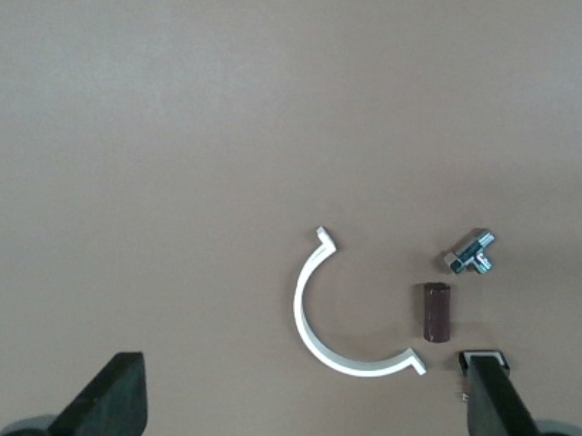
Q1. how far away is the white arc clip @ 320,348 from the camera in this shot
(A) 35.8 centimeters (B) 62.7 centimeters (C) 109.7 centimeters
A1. B

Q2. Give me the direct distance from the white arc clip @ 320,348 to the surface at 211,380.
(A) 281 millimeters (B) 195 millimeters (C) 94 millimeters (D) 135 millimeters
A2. D

